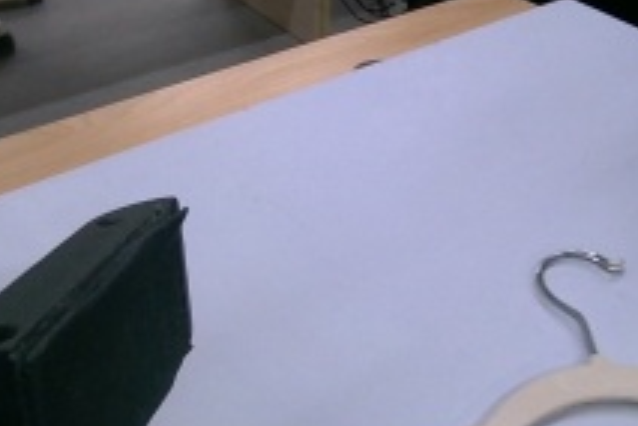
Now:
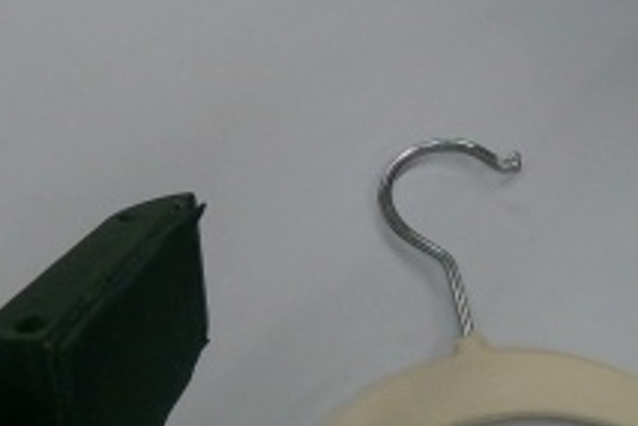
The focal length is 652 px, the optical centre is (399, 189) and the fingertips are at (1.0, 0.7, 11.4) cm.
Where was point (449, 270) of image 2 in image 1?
[581, 322]
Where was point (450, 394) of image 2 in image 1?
[586, 382]
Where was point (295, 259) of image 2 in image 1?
[485, 308]
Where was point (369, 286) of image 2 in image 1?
[532, 326]
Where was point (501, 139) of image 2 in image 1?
[611, 254]
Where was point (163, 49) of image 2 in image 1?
[395, 183]
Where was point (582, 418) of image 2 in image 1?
out of view
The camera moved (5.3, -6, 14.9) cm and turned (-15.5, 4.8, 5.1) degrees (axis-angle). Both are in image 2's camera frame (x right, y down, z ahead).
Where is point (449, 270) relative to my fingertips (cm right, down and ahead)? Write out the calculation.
Match in image 1: (581, 322)
Lens distortion: small
Without the rotation = (581, 322) rotated by (15.5, -4.8, -5.1) degrees = (524, 129)
Parallax in y = 129 − 270 = -141 px
Pixels from centre = 129 − 189 = -60 px
Depth = (focal length × move down − pixels from centre × move ahead) / parallax = (652 × (-6) − (-60) × 14.9) / (-141) = (-3912 − (-894)) / (-141) = -3018 / (-141) = 21.4 cm
Right of the camera = (x − centre x) × depth / focal length = (449 − 399) × 21.4 / 652 = 1.6 cm
Down from the camera = (y − centre y) × depth / focal length = (270 − 189) × 21.4 / 652 = 2.7 cm
Offset = (right, down, depth) − fingertips = (1.6, 2.7, 21.4) − (1.0, 0.7, 11.4) = (0.6, 2.0, 10.0) cm
Between the fingers? no
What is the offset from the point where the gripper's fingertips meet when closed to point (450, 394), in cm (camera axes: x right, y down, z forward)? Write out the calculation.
Match in image 1: (586, 382)
Lens distortion: small
Without the rotation = (586, 382) rotated by (15.5, -4.8, -5.1) degrees = (530, 185)
Parallax in y = 185 − 394 = -209 px
Pixels from centre = 185 − 189 = -4 px
Depth = (focal length × move down − pixels from centre × move ahead) / parallax = (652 × (-6) − (-4) × 14.9) / (-209) = (-3912 − (-59.6)) / (-209) = -3852.4 / (-209) = 18.4 cm
Right of the camera = (x − centre x) × depth / focal length = (450 − 399) × 18.4 / 652 = 1.4 cm
Down from the camera = (y − centre y) × depth / focal length = (394 − 189) × 18.4 / 652 = 5.8 cm
Offset = (right, down, depth) − fingertips = (1.4, 5.8, 18.4) − (1.0, 0.7, 11.4) = (0.4, 5.1, 7.0) cm
Between the fingers? no
